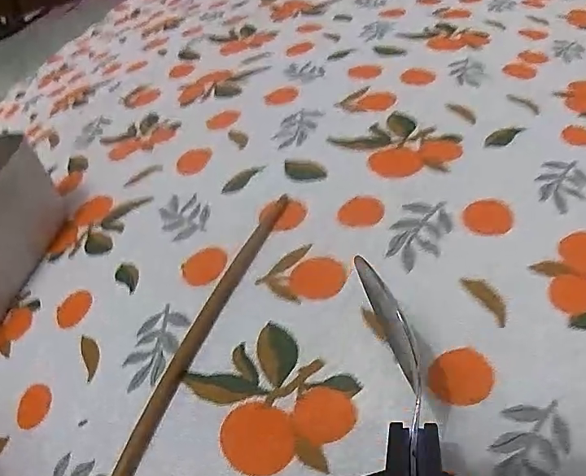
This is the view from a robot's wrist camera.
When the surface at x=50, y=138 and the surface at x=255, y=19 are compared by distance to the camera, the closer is the surface at x=50, y=138.
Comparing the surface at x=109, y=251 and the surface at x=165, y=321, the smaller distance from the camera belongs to the surface at x=165, y=321.
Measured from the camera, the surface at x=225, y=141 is 0.279 metres away.
